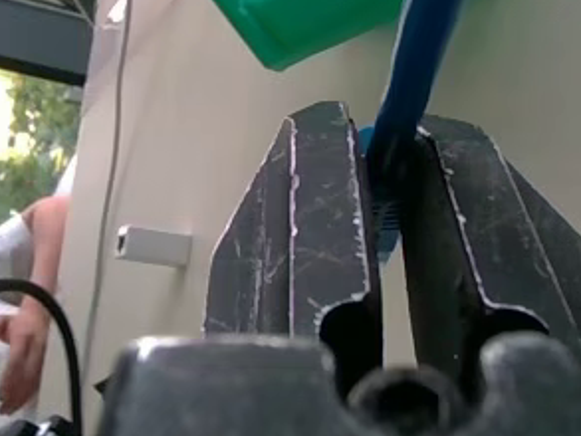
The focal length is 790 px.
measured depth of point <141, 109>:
65.1 cm
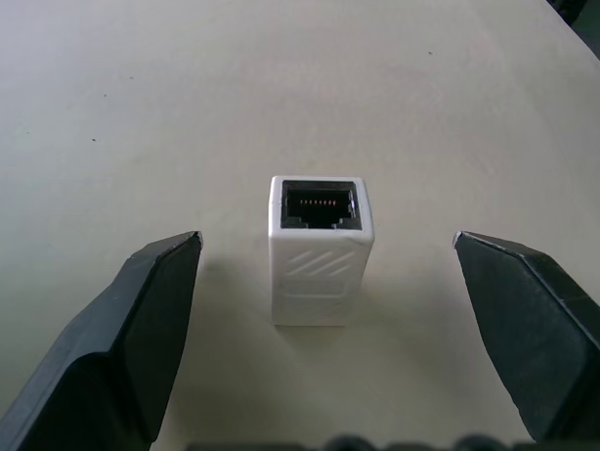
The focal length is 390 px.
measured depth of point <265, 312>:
10.2 cm
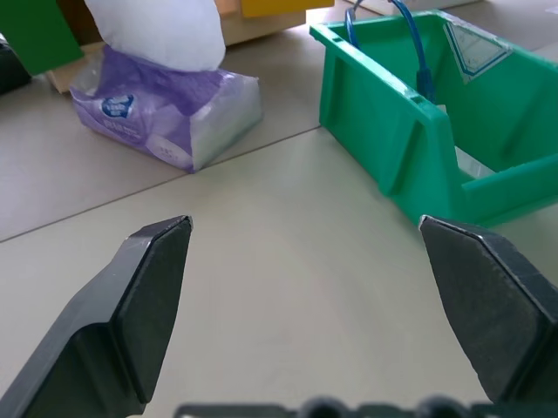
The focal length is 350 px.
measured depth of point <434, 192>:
20.1 cm
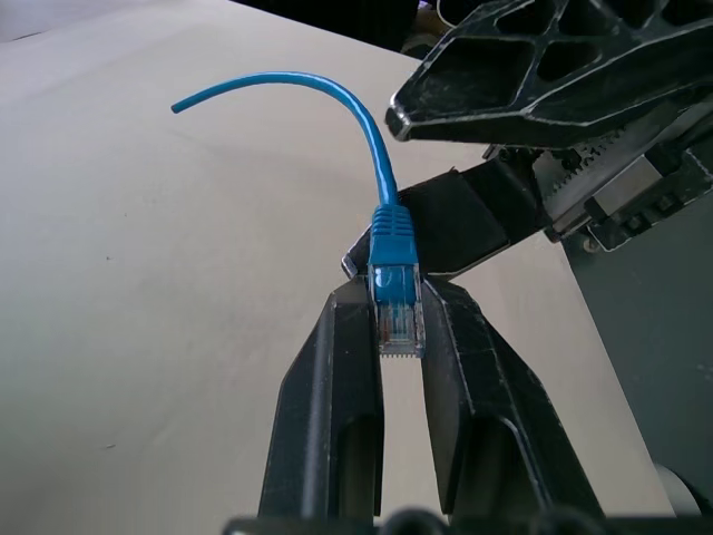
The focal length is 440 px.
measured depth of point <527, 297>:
23.4 cm
